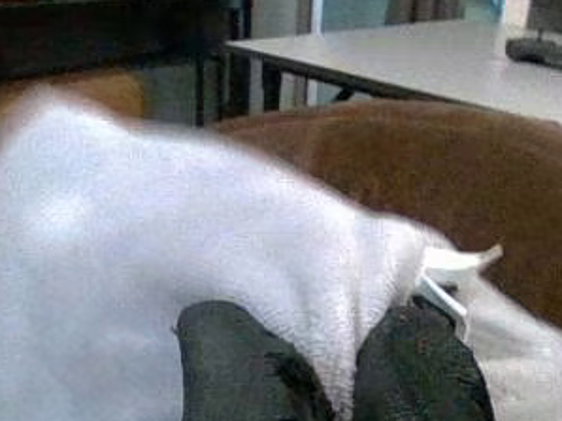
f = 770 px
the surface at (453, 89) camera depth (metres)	1.073
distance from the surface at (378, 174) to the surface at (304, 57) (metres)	0.394
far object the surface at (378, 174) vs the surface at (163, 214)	surface at (378, 174)
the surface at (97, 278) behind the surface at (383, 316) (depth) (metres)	0.032
